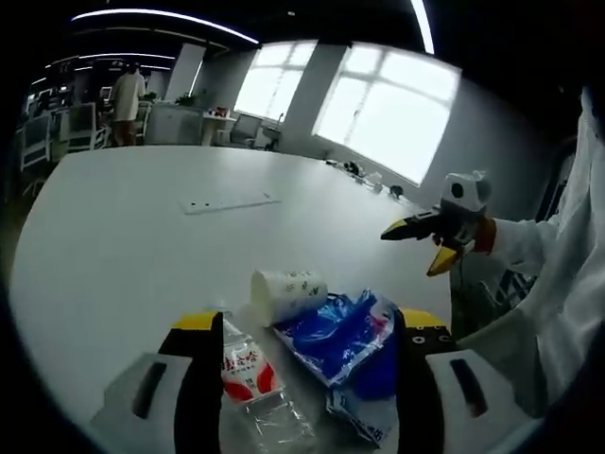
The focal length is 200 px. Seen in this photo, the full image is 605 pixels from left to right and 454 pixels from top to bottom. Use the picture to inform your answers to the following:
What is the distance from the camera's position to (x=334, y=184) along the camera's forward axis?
100.6 centimetres

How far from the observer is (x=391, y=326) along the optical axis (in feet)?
0.727

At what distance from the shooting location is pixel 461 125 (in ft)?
5.203

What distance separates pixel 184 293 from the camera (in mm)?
211

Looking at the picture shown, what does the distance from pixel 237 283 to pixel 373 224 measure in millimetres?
564

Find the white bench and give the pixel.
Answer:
[123,227]

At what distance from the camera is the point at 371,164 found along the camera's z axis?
238.5cm

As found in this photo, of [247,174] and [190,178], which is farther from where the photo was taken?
[247,174]

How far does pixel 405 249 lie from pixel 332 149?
2349mm

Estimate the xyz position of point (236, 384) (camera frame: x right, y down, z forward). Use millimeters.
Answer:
(-55, 123, 109)

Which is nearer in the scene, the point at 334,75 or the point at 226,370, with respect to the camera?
the point at 226,370

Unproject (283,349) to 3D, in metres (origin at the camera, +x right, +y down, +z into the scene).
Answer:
(-0.030, 0.148, 0.202)

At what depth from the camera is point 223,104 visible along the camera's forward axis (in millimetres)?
3961

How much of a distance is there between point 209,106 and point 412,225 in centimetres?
593.2

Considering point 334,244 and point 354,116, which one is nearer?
point 334,244

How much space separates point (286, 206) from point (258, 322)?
37.7cm

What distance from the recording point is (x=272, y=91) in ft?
10.295

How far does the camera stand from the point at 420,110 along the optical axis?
1874 mm
